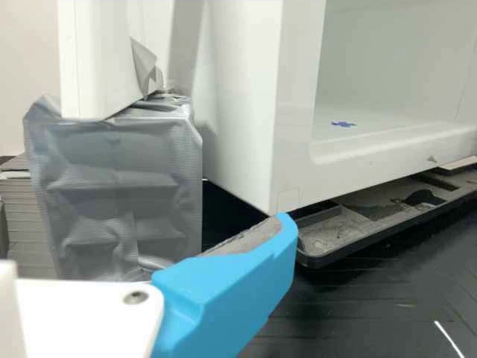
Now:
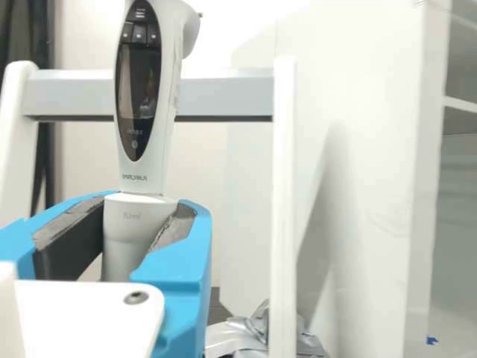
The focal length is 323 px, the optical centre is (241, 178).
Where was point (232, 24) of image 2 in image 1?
out of view
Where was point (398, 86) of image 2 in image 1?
out of view
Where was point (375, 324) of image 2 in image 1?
[249, 42]
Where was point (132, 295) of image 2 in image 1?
on the gripper
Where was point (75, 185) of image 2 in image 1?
out of view
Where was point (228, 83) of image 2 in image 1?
out of view
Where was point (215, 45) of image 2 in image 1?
out of view
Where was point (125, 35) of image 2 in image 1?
out of view
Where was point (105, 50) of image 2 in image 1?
out of view
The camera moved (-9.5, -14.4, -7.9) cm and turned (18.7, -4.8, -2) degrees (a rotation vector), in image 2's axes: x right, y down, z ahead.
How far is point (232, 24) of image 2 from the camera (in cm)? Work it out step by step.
In image 1: out of view, so can't triangulate
Depth ≈ 104.0 cm
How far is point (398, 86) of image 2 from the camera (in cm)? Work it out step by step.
In image 1: out of view, so can't triangulate
Depth ≈ 27.5 cm
